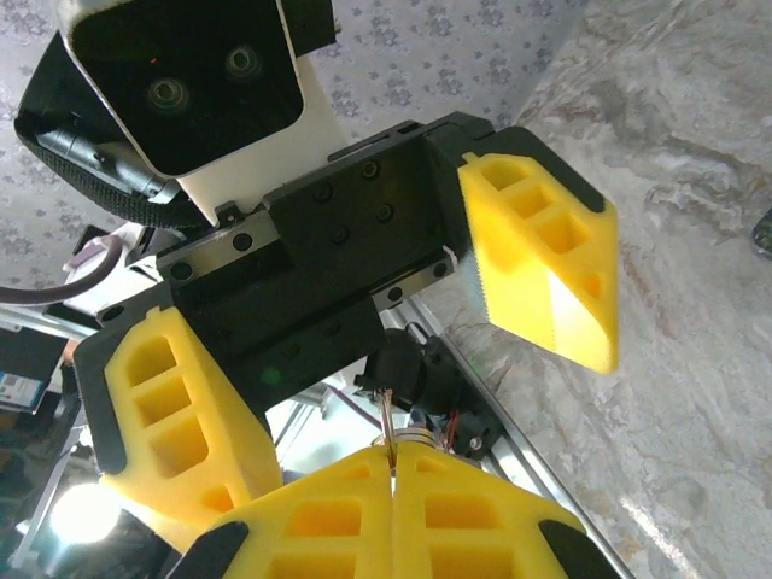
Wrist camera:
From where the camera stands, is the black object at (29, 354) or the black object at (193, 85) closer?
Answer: the black object at (193, 85)
